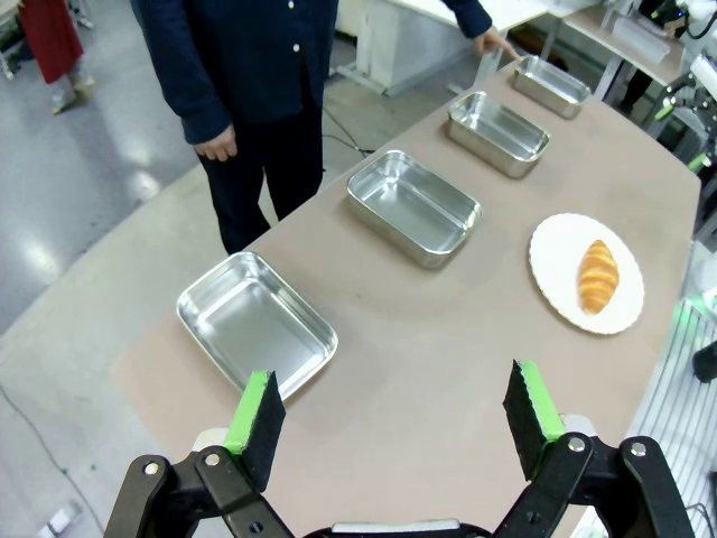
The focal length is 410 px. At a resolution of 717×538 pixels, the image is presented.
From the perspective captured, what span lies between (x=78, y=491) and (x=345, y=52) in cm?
276.4

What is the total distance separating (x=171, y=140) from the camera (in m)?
1.947

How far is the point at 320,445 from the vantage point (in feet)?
1.447

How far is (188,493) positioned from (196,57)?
676 mm

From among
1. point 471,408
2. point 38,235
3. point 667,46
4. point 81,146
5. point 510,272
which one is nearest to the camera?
point 471,408

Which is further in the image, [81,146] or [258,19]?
[81,146]

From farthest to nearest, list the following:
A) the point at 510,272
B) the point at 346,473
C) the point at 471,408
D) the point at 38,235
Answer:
the point at 38,235, the point at 510,272, the point at 471,408, the point at 346,473

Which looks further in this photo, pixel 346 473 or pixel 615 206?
pixel 615 206

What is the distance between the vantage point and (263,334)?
19.91 inches

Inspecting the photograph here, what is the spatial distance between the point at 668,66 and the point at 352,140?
5.175 ft

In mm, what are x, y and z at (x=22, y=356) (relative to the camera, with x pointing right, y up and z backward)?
(-1437, -351, -1290)

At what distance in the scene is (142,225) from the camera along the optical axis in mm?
1656

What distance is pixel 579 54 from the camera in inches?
109.25

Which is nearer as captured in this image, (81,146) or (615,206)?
(615,206)

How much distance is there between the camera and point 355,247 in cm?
58.2

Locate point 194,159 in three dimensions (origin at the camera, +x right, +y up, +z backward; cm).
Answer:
(-82.4, 57.9, -187.5)

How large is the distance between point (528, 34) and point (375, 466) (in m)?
3.300

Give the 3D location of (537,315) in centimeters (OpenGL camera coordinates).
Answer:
(25.8, -5.8, -54.7)

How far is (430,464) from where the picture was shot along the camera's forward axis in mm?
437

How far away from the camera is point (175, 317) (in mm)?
508

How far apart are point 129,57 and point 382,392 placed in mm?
3183

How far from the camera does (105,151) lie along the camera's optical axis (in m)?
1.894

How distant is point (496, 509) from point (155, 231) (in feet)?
5.576
